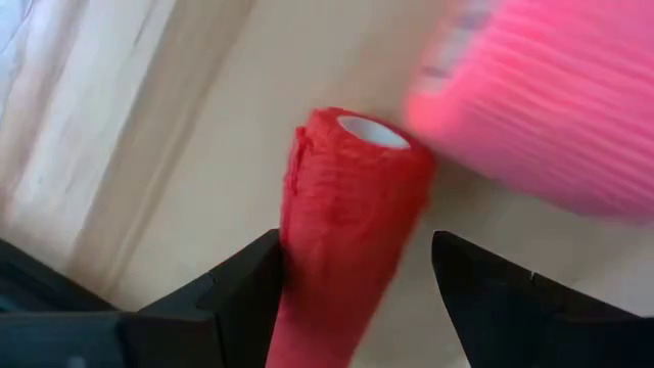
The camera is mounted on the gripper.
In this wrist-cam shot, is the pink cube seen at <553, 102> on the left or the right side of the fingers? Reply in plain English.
Relative to my fingers, the pink cube seen at <553, 102> is on my right.
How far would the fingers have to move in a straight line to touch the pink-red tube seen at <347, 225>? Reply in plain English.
Right now, the pink-red tube seen at <347, 225> is 0.9 inches from the gripper tips.
